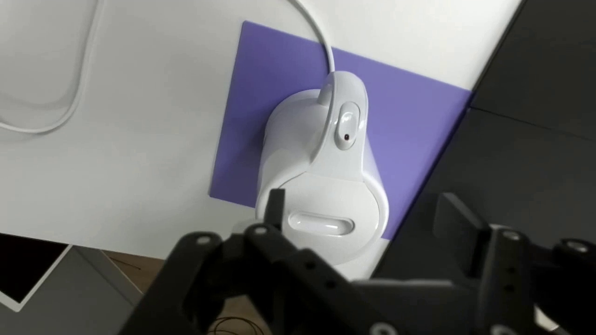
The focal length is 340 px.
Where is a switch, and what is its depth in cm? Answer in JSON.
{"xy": [348, 123], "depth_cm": 27.3}
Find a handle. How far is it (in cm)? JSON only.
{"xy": [346, 90], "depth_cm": 28.7}
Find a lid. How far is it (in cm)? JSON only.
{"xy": [330, 204], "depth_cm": 30.4}
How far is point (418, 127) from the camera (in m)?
0.46
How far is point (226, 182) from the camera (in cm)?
51.3
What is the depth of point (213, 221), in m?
0.55
